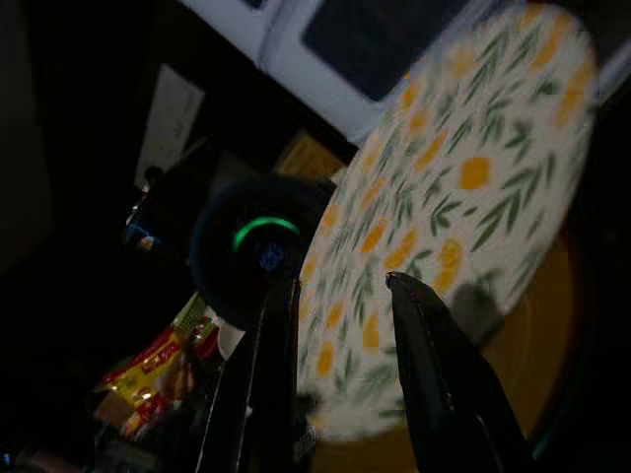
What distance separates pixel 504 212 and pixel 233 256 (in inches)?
10.60

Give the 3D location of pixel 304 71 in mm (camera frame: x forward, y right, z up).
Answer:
(314, -10, 126)

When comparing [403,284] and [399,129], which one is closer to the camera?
[403,284]

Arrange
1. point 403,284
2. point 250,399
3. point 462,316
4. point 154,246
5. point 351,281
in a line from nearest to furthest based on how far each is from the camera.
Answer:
point 250,399
point 403,284
point 462,316
point 351,281
point 154,246

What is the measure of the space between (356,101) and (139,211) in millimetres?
310

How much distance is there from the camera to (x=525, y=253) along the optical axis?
11.3cm

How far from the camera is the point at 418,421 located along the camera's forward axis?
0.078m

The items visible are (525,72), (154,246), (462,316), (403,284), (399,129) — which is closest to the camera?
(403,284)

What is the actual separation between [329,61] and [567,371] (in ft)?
0.856

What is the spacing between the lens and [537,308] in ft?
0.586

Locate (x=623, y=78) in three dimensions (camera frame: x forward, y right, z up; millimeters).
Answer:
(248, 193, 96)

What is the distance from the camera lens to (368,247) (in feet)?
0.708

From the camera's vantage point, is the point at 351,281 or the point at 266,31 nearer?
the point at 351,281

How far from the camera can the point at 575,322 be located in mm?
157

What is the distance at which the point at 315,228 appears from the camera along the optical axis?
1.156ft

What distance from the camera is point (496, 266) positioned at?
122mm

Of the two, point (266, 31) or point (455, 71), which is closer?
point (455, 71)

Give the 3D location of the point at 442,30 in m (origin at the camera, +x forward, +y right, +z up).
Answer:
(0.273, 0.087, 0.139)

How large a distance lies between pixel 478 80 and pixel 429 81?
6.5 centimetres

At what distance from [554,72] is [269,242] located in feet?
0.860

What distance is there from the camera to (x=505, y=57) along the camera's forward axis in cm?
17.8

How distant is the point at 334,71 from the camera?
31.3 cm

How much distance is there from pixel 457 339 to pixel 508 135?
0.095m
